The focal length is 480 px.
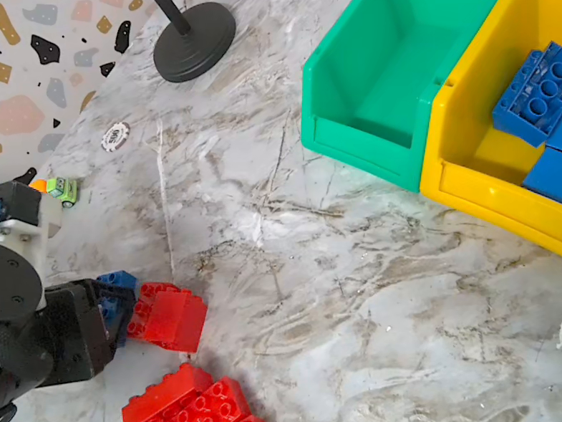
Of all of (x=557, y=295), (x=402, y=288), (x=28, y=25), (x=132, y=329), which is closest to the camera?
(x=557, y=295)

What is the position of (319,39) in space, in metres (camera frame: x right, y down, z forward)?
(0.044, -0.175, 0.520)

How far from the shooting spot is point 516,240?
32.9cm

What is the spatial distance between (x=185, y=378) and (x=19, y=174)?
478 millimetres

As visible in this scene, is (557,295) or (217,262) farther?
(217,262)

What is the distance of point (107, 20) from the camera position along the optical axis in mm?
732

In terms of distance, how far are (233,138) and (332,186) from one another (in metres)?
0.138

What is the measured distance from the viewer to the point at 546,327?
29.6cm

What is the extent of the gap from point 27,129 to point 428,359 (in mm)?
618

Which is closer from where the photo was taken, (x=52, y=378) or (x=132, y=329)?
(x=52, y=378)

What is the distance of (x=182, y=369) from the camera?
14.57 inches

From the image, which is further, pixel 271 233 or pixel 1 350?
pixel 271 233

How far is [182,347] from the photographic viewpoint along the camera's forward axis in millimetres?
400

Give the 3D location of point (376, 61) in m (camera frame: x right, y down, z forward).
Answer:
(0.090, -0.130, 0.439)

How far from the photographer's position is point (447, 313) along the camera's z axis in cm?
32.9

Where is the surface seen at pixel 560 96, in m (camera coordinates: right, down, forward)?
(0.194, -0.074, 0.319)

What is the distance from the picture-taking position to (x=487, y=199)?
1.015 feet

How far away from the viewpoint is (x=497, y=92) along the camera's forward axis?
358 mm

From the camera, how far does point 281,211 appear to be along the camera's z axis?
17.14 inches

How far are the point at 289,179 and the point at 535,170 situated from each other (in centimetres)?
21.3

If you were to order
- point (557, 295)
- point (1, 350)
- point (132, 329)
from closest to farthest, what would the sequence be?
point (1, 350) < point (557, 295) < point (132, 329)

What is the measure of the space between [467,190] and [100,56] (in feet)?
2.019

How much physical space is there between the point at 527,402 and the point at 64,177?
551 millimetres
